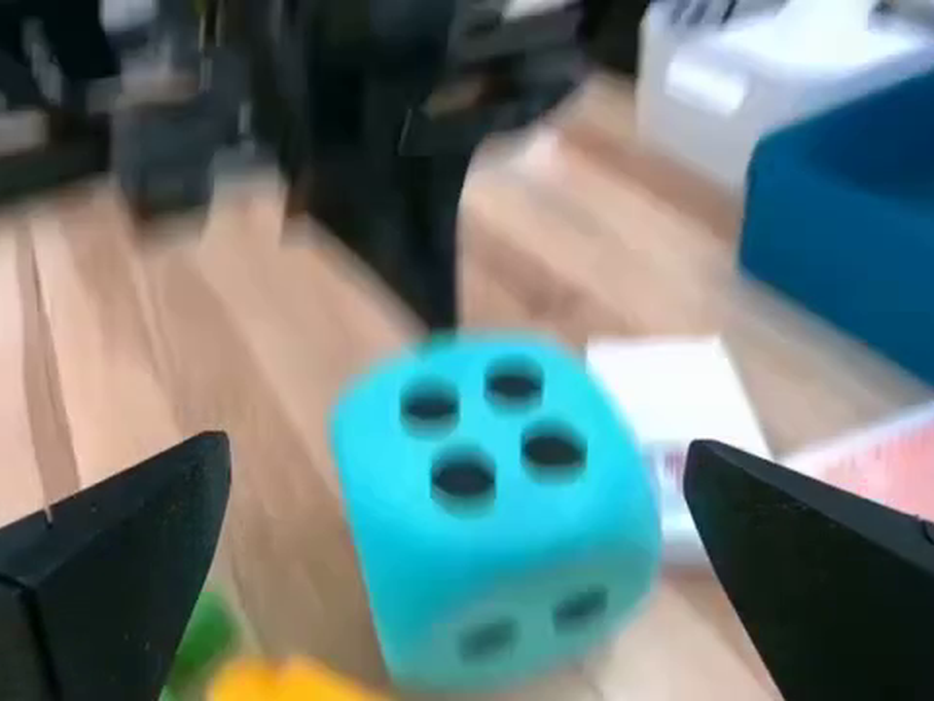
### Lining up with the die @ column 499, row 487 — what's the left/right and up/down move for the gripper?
0.013 meters right, 0.030 meters down

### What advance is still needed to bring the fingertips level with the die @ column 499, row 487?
About 0.038 meters

